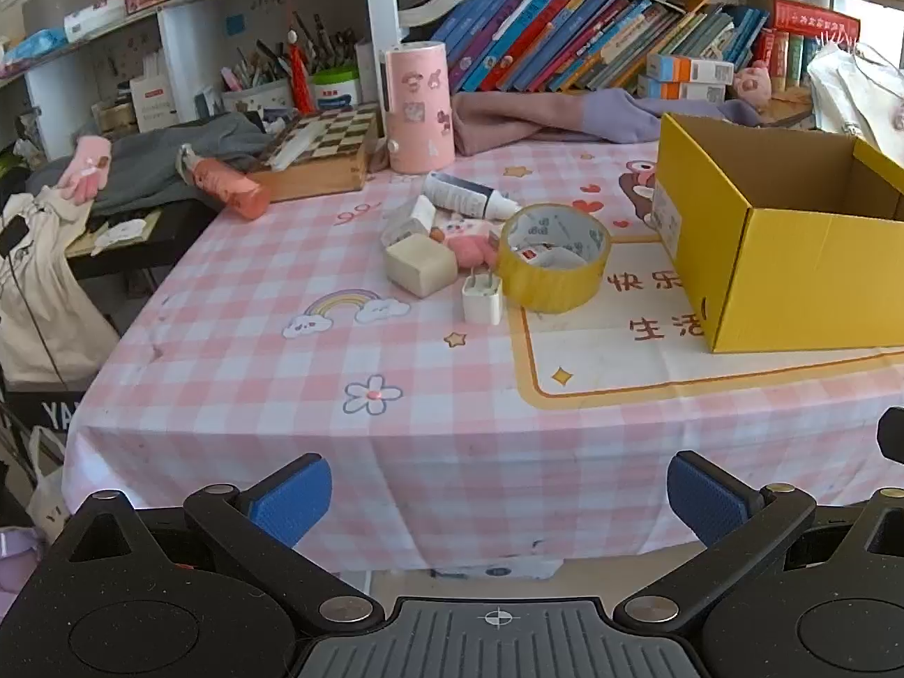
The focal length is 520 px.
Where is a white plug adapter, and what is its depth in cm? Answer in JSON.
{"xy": [481, 296], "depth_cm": 38.0}
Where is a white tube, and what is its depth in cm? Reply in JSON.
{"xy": [468, 194], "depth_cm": 49.4}
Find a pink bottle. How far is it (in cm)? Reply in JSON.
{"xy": [230, 188], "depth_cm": 54.2}
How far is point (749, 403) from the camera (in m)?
0.32
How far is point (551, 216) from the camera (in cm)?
42.9
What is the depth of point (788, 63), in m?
0.83
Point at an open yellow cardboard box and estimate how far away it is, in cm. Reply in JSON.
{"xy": [819, 261], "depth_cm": 30.6}
